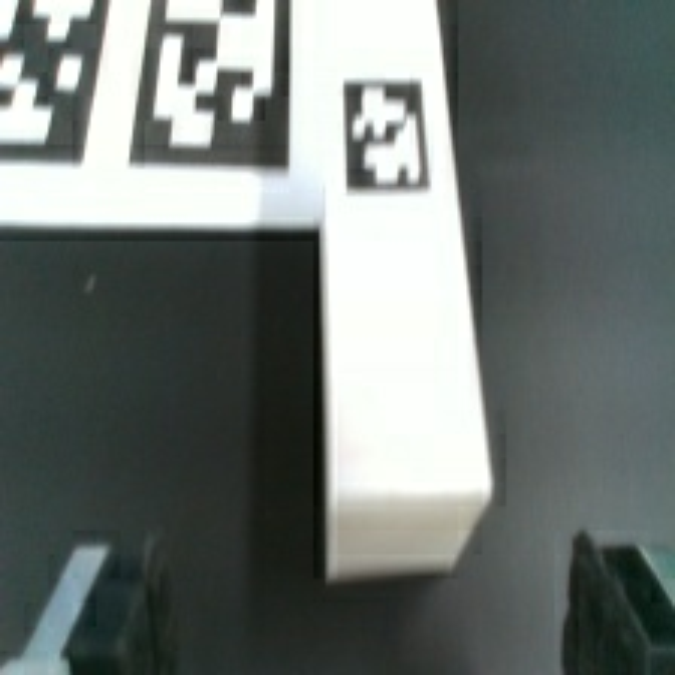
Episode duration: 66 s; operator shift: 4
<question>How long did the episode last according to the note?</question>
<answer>66 s</answer>
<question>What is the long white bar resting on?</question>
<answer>The long white bar is resting on a dark, plain surface.</answer>
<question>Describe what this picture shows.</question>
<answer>A long white block with a black-and-white marker on it lies on a dark surface beside a white panel with larger markers, with dark gripper fingers at the lower corners.</answer>
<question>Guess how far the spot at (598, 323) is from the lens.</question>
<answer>13.8 centimeters</answer>
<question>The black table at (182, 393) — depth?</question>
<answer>12.6 centimeters</answer>
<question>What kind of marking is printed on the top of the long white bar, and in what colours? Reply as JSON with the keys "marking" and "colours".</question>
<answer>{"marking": "square blocky marker pattern", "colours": ["black", "white"]}</answer>
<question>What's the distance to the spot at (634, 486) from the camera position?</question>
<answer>12.5 centimeters</answer>
